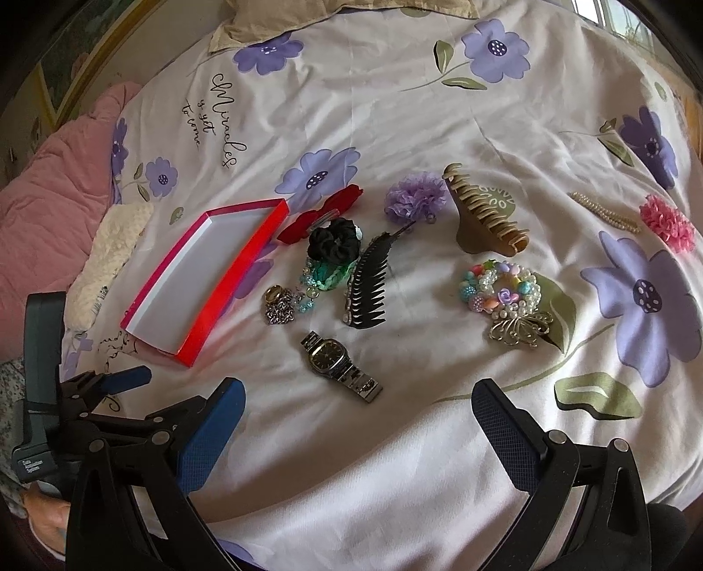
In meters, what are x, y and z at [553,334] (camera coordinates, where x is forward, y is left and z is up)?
(0.152, -0.137, -0.022)

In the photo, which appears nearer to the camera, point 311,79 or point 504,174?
point 504,174

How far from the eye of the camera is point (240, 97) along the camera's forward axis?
0.440 meters

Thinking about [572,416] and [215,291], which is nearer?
[572,416]

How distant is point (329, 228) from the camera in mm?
281

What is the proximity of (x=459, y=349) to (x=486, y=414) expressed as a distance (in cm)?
9.0

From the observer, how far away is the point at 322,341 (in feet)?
0.740

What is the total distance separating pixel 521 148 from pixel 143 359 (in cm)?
63.7

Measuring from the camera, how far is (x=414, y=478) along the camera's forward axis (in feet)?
0.408

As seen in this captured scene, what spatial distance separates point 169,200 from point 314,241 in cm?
63.4

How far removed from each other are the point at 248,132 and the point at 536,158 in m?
0.576

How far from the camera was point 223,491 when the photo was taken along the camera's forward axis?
0.144 metres

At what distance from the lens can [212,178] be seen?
0.542 metres

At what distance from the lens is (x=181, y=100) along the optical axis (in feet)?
1.416

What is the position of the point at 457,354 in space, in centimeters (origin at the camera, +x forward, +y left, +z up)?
(17.6, -6.9, -3.6)

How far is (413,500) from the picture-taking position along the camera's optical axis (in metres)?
0.119

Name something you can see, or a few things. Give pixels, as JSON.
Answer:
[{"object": "cream fleecy cloth", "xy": [112, 259]}]

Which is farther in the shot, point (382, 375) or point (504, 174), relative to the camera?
point (504, 174)
